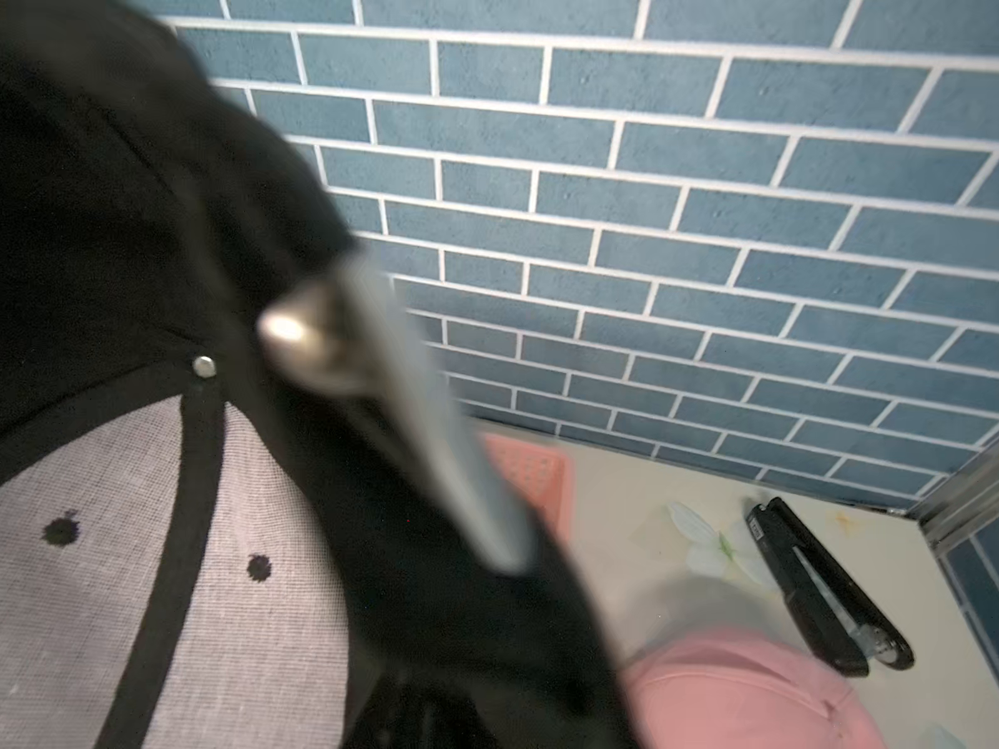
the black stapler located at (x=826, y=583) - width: 64 millimetres
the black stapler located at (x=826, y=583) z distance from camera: 397 millimetres
